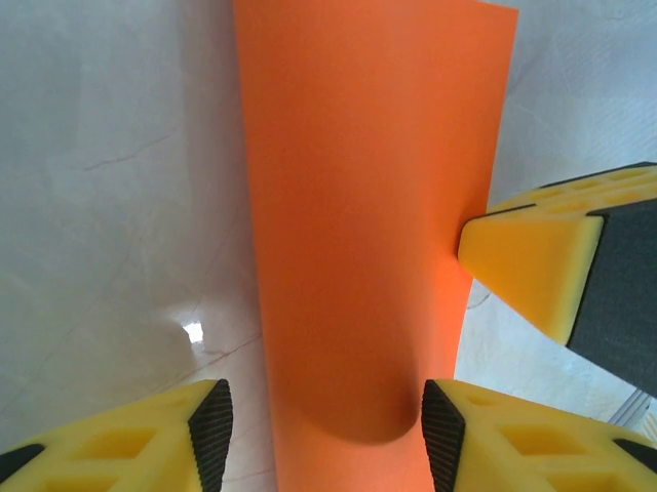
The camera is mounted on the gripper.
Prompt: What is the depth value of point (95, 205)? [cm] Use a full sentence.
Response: From the lens, point (95, 205) is about 7.5 centimetres away.

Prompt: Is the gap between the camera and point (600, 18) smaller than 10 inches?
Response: Yep

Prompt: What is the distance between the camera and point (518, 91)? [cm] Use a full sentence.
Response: From the viewpoint of this photo, point (518, 91) is 15.2 centimetres away.

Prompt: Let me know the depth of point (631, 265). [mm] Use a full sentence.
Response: In camera coordinates, point (631, 265) has a depth of 92 millimetres.

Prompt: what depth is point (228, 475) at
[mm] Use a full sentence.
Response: From the viewpoint of this photo, point (228, 475) is 115 millimetres away.

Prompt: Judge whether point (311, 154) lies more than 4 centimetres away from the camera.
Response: Yep

